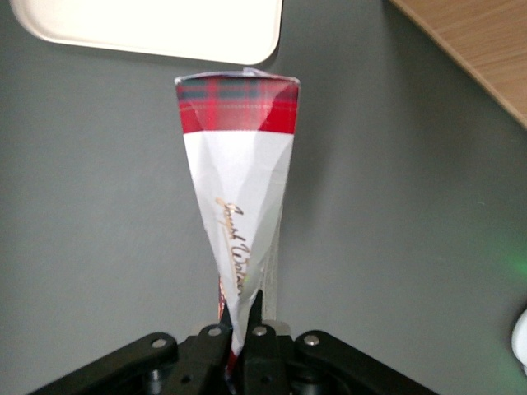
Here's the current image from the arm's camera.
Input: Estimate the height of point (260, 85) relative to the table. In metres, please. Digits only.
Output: 0.273
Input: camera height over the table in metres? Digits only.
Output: 0.391
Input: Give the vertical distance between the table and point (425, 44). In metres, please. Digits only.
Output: 0.000
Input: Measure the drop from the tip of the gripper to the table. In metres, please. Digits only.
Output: 0.246
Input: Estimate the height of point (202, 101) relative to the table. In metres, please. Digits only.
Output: 0.269
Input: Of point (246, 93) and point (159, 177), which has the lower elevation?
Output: point (159, 177)
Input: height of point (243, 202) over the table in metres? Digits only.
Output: 0.280
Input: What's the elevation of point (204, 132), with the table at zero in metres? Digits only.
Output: 0.272
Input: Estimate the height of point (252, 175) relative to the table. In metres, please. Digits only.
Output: 0.279
